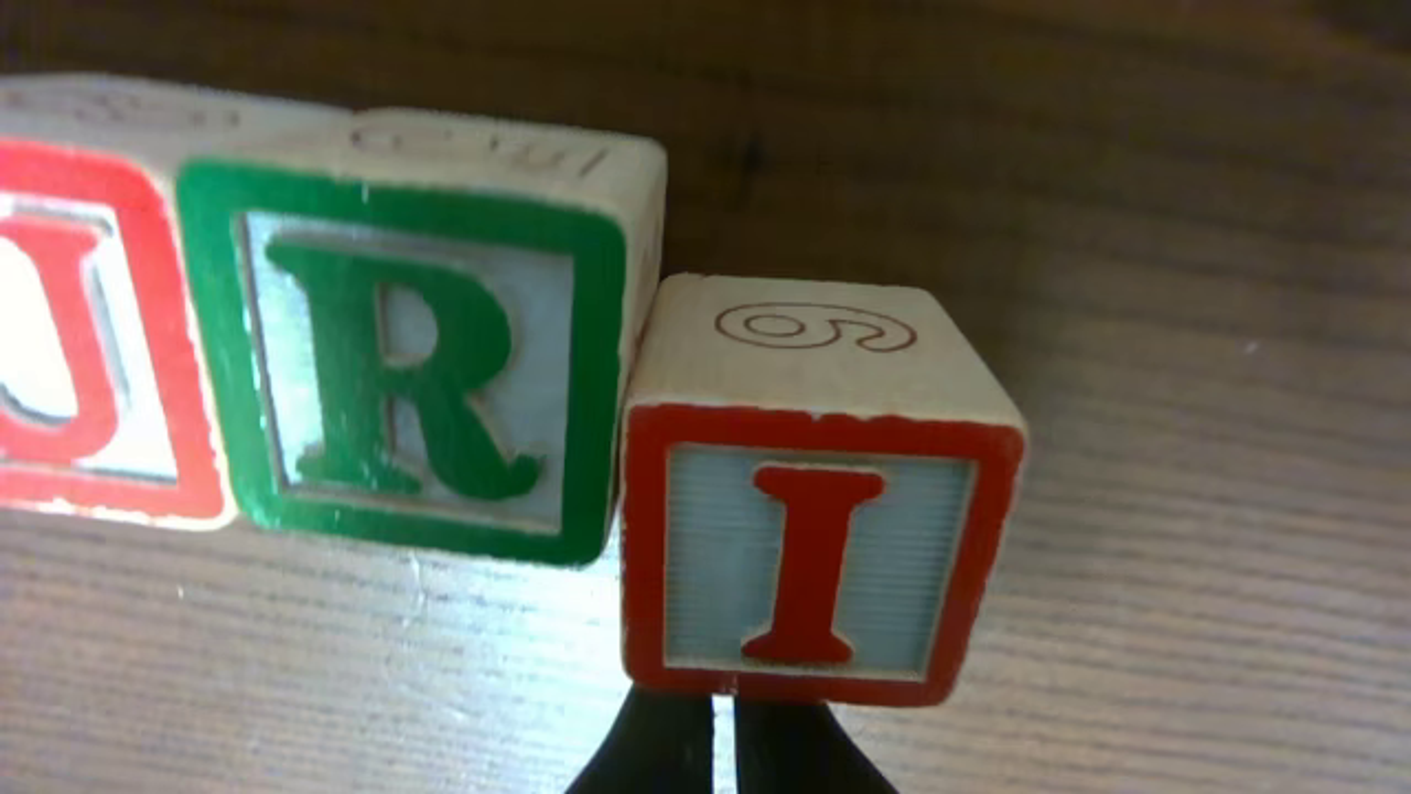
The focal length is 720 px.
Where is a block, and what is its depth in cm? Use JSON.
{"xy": [825, 426], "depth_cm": 5.1}
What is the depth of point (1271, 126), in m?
0.069
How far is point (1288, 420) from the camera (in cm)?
8.3
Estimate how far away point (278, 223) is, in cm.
4.7
